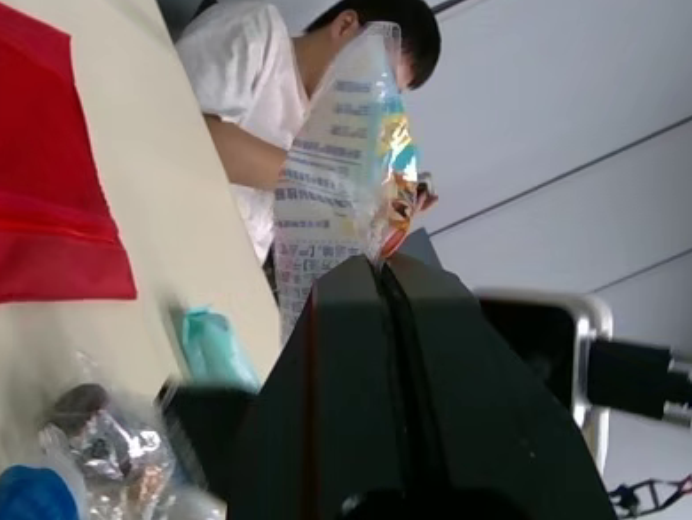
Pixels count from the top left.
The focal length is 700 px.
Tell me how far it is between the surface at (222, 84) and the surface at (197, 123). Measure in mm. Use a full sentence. The surface at (222, 84) and the surface at (197, 123) are 158 mm apart.
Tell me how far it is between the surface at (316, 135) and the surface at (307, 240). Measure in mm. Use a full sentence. The surface at (316, 135) and the surface at (307, 240) are 20 mm apart.
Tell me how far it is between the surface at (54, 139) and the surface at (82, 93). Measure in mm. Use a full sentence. The surface at (54, 139) and the surface at (82, 93) are 120 mm apart.
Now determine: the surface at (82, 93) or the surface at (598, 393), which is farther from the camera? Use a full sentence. Of the surface at (82, 93) and the surface at (598, 393), the camera is farther from the surface at (82, 93).
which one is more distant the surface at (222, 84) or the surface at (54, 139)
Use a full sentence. Looking at the surface at (222, 84) and the surface at (54, 139), the one further back is the surface at (222, 84).
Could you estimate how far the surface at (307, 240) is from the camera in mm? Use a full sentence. The camera's distance to the surface at (307, 240) comes out to 130 mm.
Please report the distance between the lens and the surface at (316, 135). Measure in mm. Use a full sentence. In this image, the depth of the surface at (316, 135) is roughly 130 mm.
